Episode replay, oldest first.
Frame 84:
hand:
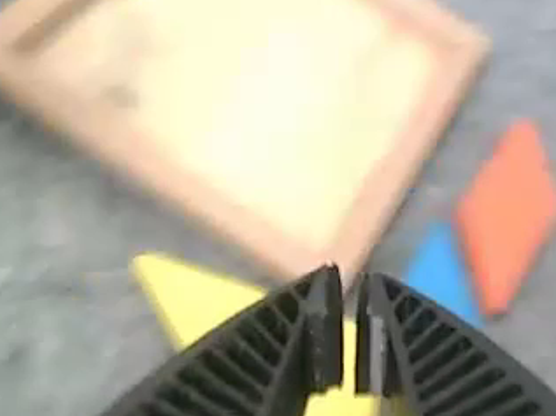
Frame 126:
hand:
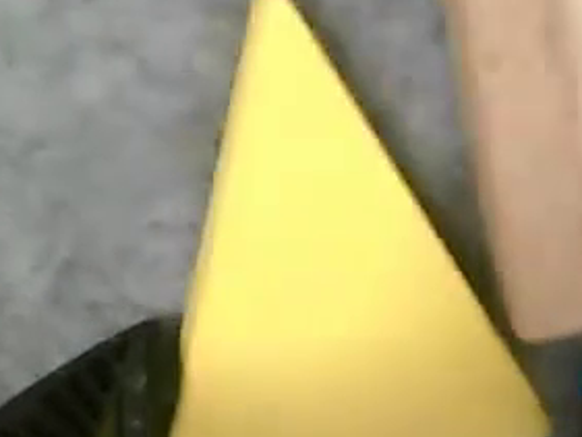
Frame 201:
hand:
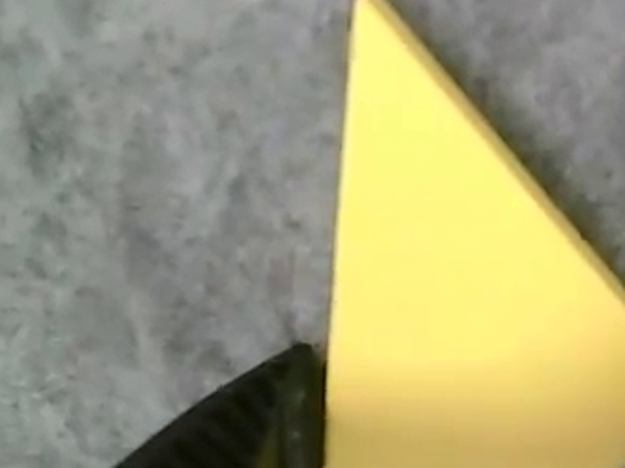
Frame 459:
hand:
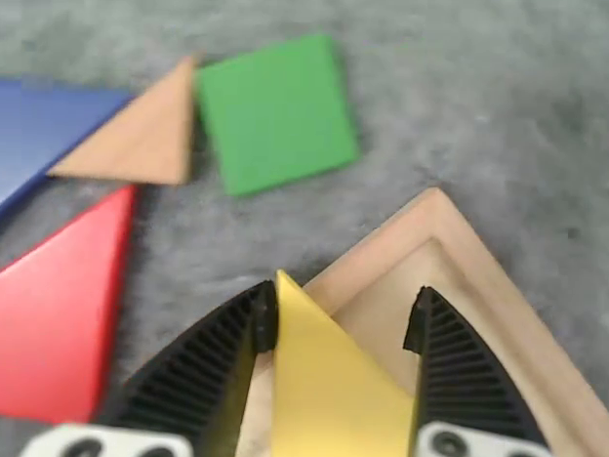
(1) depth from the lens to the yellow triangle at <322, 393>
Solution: 11.9 centimeters
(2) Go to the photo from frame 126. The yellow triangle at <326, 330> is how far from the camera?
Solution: 10.6 centimeters
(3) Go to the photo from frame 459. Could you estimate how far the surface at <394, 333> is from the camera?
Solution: 13.1 centimeters
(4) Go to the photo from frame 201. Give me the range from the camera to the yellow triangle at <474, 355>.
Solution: 10.1 centimeters
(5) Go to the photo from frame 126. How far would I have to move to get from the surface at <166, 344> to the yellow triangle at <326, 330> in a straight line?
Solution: 2.1 centimeters
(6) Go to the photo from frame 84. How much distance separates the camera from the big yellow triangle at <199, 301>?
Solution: 20.9 centimeters
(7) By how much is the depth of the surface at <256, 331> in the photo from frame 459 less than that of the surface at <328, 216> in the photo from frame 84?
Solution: 11.8 centimeters
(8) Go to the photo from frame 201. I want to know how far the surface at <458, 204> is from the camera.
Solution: 9.1 centimeters
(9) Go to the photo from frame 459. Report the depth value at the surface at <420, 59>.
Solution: 12.5 centimeters
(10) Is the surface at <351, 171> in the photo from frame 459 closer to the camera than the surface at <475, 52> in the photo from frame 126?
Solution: nope
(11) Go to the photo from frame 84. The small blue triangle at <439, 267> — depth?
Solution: 22.8 centimeters
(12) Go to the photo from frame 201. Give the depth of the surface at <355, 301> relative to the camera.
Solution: 10.0 centimeters
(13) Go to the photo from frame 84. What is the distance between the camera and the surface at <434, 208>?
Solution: 24.3 centimeters
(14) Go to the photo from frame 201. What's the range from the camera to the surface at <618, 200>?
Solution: 9.6 centimeters
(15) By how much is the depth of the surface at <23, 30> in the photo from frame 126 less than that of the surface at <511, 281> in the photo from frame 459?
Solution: 3.2 centimeters
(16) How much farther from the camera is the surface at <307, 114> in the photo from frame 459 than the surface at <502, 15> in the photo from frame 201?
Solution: 2.8 centimeters
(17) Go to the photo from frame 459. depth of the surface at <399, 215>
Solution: 12.6 centimeters
